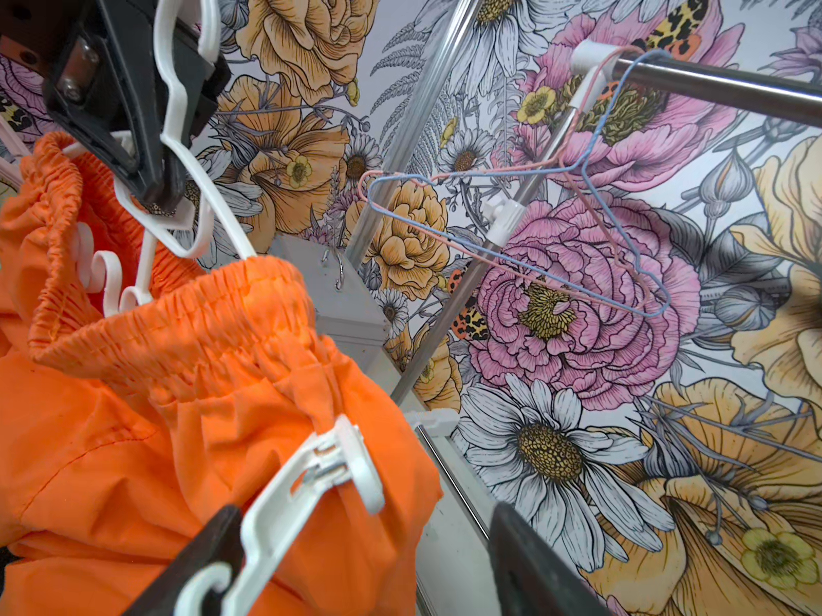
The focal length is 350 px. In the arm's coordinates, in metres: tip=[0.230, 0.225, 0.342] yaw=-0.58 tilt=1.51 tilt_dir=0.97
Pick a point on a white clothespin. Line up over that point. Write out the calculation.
White clothespin: at (307, 480)
Going straight down, the gripper lands at: (367, 519)
Offset right in the image ≈ -0.017 m
Offset up in the image ≈ 0.011 m
Image right, in the arm's axes = (cos(yaw), sin(yaw)) = (cos(-0.58), sin(-0.58)) = (0.836, -0.548)
Image up, in the arm's axes = (-sin(yaw), cos(yaw)) = (0.548, 0.836)
Move = offset right × image right + offset up × image up = -0.017 × (0.836, -0.548) + 0.011 × (0.548, 0.836) = (-0.008, 0.019) m
New position = tip + move = (0.230, 0.225) + (-0.008, 0.019) = (0.222, 0.244) m
Distance to move = √((-0.008)² + 0.019²) = 0.021 m
Lined up already (within 0.02 m)? 0.021 ≥ 0.02, so no
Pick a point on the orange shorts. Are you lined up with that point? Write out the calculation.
Orange shorts: at (120, 425)
Going straight down, the gripper lands at: (367, 519)
Offset right in the image ≈ -0.106 m
Offset up in the image ≈ 0.088 m
Image right, in the arm's axes = (cos(yaw), sin(yaw)) = (cos(-0.58), sin(-0.58)) = (0.836, -0.548)
Image up, in the arm's axes = (-sin(yaw), cos(yaw)) = (0.548, 0.836)
Move = offset right × image right + offset up × image up = -0.106 × (0.836, -0.548) + 0.088 × (0.548, 0.836) = (-0.040, 0.132) m
New position = tip + move = (0.230, 0.225) + (-0.040, 0.132) = (0.190, 0.357) m
Distance to move = √((-0.040)² + 0.132²) = 0.138 m
Lined up (within 0.02 m)? 0.138 ≥ 0.02, so no
